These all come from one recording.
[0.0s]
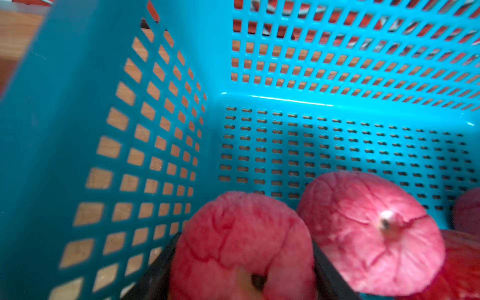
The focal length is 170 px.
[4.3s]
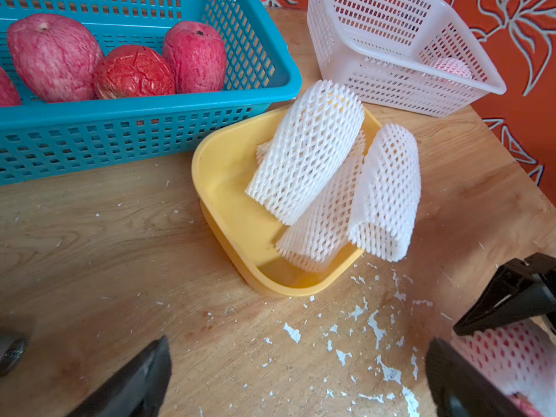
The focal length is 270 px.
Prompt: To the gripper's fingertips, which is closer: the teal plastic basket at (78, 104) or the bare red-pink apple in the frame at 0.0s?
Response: bare red-pink apple

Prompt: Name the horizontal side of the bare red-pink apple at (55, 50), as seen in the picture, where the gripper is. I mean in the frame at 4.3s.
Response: right

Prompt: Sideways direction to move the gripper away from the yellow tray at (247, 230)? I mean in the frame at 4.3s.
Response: right

